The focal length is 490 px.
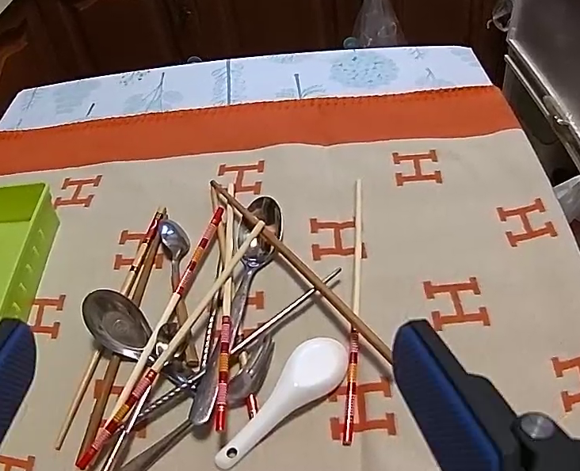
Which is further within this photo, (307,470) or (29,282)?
(29,282)

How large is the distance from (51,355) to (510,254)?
393 mm

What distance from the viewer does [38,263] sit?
1.318ft

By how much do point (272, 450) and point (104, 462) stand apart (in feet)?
0.389

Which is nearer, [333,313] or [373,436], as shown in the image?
[373,436]

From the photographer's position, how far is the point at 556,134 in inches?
32.95

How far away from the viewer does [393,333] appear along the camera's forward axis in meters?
0.355

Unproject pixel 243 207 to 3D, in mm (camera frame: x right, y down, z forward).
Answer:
(-40, -24, 422)

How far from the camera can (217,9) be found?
0.963 metres

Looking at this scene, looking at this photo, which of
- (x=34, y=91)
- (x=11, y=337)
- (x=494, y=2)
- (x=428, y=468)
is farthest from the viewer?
(x=494, y=2)

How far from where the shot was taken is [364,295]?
0.377m

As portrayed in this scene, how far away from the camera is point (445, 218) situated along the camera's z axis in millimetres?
418

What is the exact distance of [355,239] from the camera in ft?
1.335

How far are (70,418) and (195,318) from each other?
0.124 metres

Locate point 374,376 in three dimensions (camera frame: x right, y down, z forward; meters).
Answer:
(0.062, 0.100, 0.334)

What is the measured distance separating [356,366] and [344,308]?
4.4 centimetres

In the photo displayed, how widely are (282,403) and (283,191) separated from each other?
208 mm

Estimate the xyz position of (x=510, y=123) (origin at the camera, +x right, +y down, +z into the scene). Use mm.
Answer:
(243, -114, 479)

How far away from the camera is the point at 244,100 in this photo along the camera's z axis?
558mm

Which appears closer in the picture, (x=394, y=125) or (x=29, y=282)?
(x=29, y=282)

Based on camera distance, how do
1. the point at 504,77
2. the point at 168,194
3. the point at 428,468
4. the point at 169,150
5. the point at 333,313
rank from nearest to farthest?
1. the point at 428,468
2. the point at 333,313
3. the point at 168,194
4. the point at 169,150
5. the point at 504,77

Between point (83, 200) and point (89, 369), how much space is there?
196 millimetres

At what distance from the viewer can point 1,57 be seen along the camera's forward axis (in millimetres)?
770
